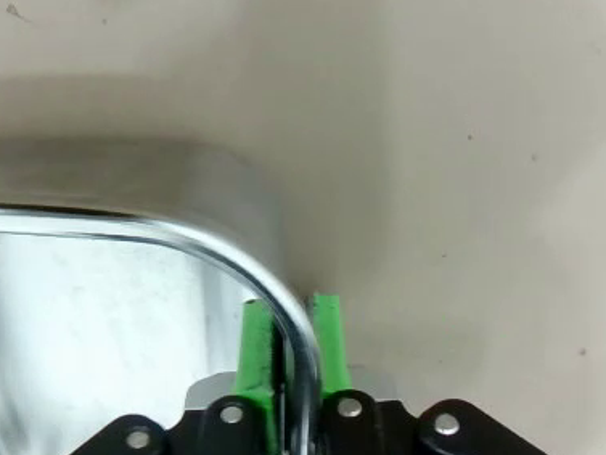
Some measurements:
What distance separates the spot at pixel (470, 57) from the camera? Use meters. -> 0.124 meters
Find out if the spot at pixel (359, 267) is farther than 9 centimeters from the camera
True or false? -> True
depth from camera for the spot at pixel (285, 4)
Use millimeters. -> 119 millimeters
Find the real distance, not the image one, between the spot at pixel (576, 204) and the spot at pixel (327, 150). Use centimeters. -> 6.8 centimeters
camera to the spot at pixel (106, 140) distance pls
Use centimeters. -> 13.4 centimeters
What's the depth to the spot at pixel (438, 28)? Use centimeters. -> 12.1 centimeters
